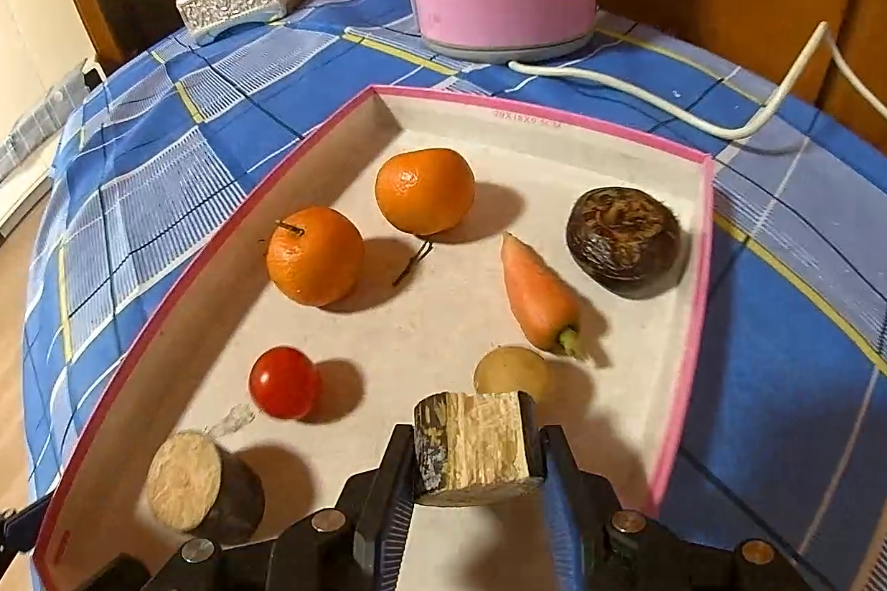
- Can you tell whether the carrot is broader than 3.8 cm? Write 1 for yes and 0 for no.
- 0
